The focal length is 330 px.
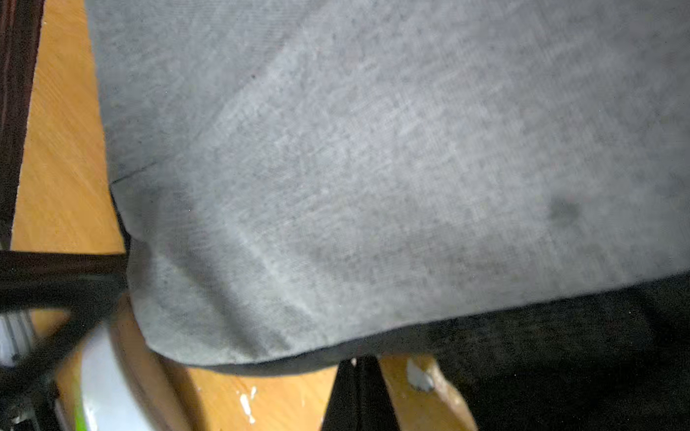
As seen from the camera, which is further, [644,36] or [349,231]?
[349,231]

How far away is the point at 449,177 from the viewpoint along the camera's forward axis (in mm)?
67

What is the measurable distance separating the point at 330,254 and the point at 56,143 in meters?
0.301

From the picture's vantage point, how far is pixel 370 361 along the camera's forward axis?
0.297 feet

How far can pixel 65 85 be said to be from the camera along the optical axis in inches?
9.87

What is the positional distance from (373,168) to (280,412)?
0.101 metres

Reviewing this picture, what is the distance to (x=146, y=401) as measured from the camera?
154 millimetres

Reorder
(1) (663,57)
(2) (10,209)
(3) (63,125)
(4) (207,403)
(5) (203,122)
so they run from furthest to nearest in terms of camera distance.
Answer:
(2) (10,209), (3) (63,125), (4) (207,403), (5) (203,122), (1) (663,57)

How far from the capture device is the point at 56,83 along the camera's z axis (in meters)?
0.262

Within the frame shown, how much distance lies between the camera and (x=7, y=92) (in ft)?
1.139

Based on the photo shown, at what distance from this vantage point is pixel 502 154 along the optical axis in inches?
2.46

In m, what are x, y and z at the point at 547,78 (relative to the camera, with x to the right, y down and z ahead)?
(0.037, -0.023, 0.059)

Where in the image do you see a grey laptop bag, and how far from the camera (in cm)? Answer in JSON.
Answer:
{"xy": [385, 126], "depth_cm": 7.1}

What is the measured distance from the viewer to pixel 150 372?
163mm

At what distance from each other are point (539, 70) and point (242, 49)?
7.6 centimetres

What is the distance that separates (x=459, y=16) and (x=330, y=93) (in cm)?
3.1

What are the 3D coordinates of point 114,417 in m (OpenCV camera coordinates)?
(-0.106, 0.086, 0.158)

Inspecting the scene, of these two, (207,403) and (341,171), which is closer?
(341,171)
